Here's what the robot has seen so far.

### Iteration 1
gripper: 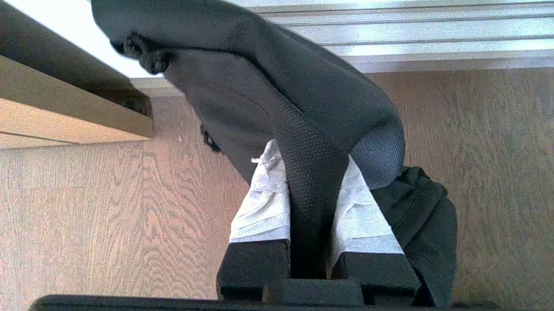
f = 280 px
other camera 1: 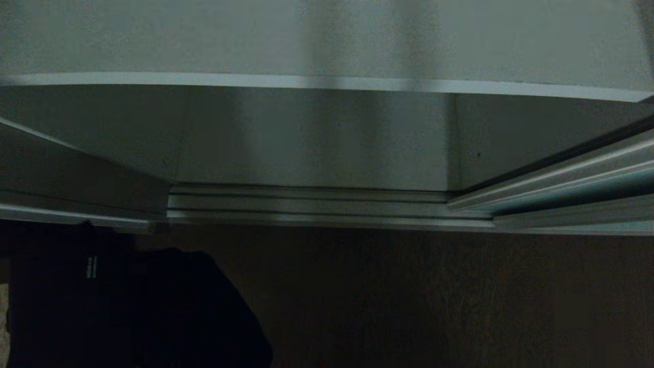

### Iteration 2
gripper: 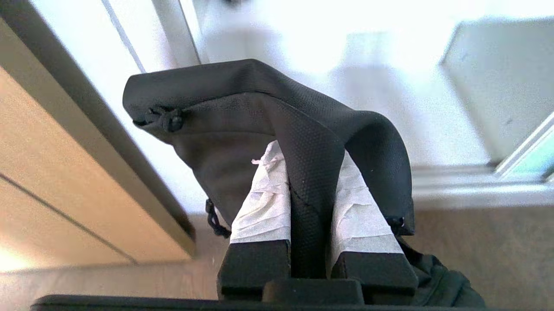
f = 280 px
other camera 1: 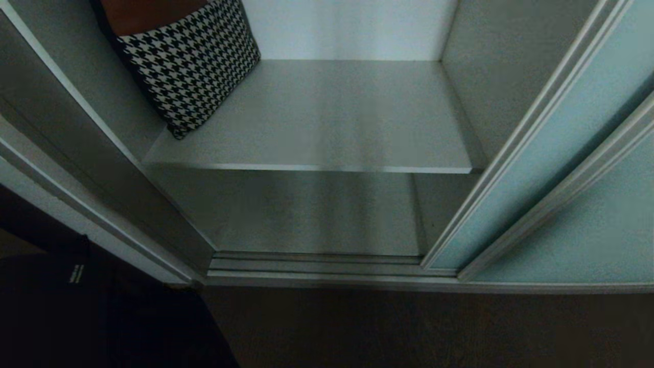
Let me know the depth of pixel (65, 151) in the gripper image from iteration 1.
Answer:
0.577 m
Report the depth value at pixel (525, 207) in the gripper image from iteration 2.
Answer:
0.762 m
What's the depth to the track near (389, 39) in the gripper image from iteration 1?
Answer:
0.514 m
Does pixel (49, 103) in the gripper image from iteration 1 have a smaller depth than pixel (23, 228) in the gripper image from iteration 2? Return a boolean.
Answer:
true
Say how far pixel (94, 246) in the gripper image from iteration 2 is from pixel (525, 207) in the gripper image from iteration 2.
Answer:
1.087 m
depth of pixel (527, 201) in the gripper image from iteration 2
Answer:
0.739 m
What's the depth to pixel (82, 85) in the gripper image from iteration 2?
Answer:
0.407 m
